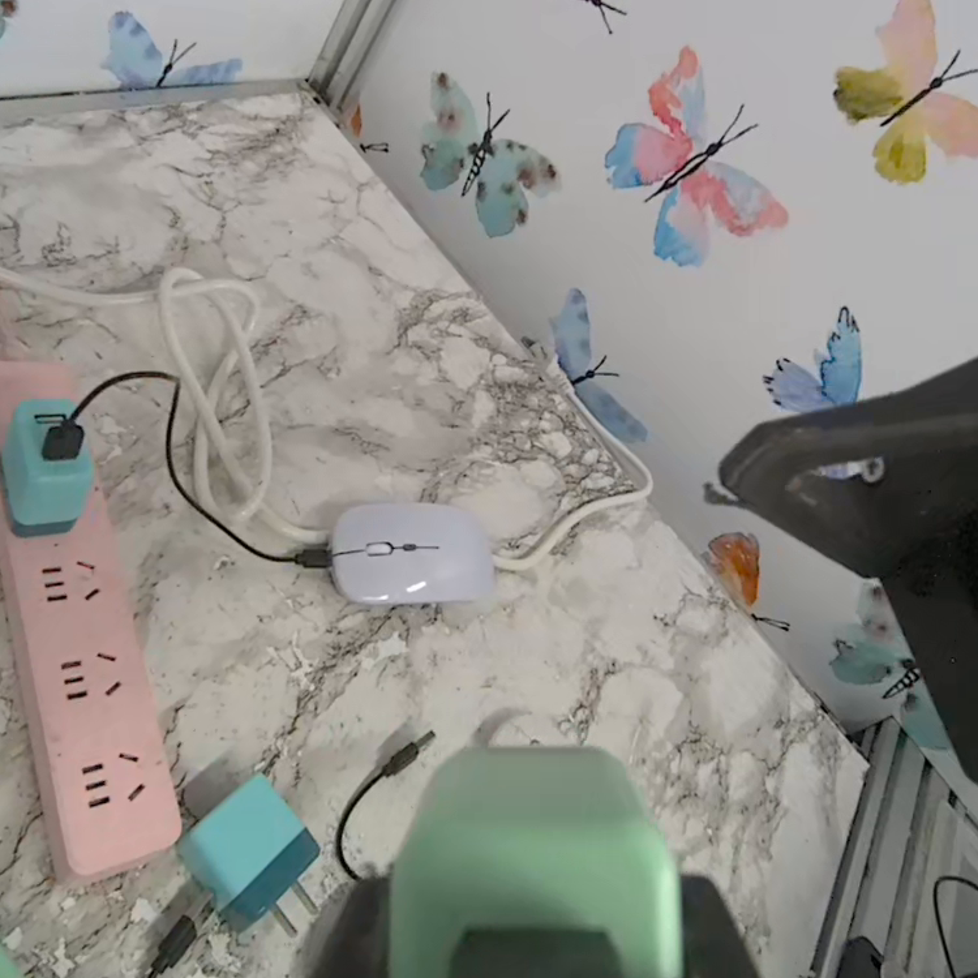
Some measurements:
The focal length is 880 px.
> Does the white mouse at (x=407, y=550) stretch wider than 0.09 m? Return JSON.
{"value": false}
